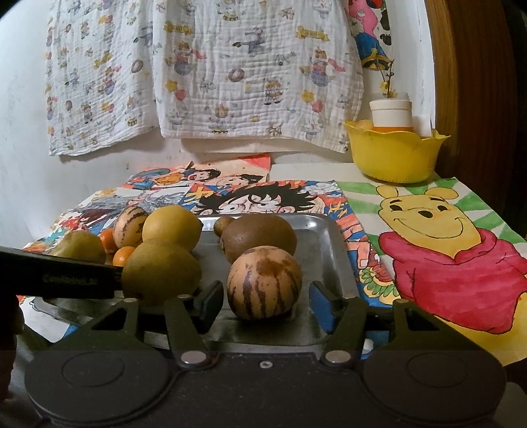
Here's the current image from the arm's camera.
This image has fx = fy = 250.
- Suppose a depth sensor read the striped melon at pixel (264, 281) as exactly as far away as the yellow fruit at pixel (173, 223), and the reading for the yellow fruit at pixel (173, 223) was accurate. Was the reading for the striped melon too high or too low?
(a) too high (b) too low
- a
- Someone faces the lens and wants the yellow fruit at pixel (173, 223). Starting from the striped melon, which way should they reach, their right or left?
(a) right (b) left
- a
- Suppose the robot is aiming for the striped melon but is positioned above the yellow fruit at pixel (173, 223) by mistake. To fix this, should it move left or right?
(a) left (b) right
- b
